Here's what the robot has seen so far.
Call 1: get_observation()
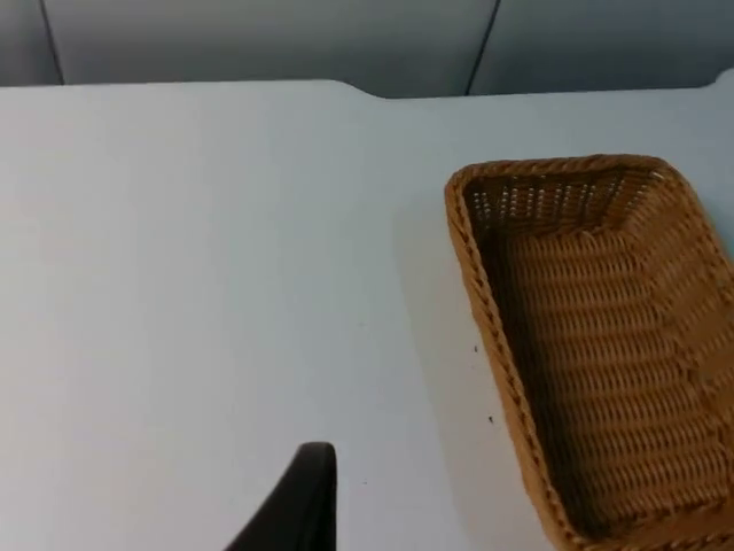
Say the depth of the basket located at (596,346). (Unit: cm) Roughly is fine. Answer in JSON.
{"result_cm": 52}
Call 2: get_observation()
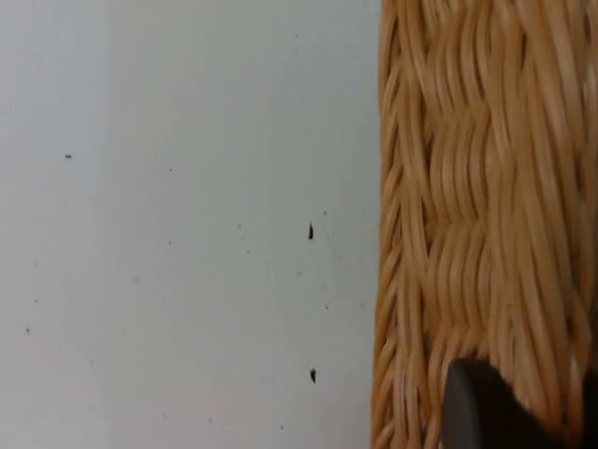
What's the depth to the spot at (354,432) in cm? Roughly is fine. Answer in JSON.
{"result_cm": 22}
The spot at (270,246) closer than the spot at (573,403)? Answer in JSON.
{"result": false}
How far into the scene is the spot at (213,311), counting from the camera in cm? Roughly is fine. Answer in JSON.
{"result_cm": 19}
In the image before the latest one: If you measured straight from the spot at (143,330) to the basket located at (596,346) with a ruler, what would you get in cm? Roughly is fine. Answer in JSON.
{"result_cm": 33}
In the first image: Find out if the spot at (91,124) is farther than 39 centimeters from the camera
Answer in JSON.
{"result": true}
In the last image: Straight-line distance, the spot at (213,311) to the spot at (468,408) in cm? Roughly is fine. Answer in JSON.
{"result_cm": 11}
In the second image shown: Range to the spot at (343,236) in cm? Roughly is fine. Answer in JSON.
{"result_cm": 21}
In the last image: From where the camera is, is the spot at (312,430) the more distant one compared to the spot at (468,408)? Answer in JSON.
{"result": true}
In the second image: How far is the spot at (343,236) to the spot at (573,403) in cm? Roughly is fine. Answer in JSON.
{"result_cm": 13}
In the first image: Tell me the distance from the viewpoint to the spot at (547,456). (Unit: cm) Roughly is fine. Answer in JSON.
{"result_cm": 47}
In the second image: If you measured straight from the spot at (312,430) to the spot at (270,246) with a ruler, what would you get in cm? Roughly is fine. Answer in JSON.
{"result_cm": 7}
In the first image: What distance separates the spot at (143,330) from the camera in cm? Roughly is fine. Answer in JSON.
{"result_cm": 49}
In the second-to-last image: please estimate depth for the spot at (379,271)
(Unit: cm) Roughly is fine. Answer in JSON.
{"result_cm": 55}
